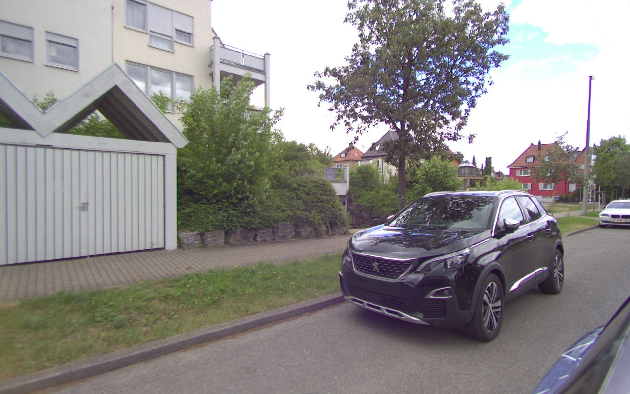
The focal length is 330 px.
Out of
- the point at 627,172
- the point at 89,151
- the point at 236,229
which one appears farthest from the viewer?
the point at 627,172

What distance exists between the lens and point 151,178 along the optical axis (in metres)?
7.23

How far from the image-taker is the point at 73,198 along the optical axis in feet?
20.8

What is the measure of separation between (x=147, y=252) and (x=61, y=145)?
2.57m

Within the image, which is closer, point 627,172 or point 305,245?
point 305,245

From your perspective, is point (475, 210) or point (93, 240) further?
point (93, 240)

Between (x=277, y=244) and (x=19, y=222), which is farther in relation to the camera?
(x=277, y=244)

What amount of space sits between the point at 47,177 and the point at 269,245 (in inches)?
189

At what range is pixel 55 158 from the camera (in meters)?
6.14

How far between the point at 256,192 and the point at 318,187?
311 cm

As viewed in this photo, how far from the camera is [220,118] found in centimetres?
869

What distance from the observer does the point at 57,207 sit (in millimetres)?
6179

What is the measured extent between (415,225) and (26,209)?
22.1 ft

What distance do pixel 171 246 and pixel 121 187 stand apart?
1645 mm

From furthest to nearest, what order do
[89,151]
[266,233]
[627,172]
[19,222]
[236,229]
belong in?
[627,172] > [266,233] > [236,229] > [89,151] > [19,222]

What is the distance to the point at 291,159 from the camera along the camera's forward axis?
13.2 metres

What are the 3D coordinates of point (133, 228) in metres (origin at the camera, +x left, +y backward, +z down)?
(3.82, -7.03, 0.73)

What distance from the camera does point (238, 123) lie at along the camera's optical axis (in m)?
9.42

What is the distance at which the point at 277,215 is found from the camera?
30.9 feet

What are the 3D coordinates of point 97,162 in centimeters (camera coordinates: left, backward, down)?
(430, -658, -60)

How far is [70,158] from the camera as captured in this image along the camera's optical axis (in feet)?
20.7

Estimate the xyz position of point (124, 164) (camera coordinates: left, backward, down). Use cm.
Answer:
(394, -689, -59)

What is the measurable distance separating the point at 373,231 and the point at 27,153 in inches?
246
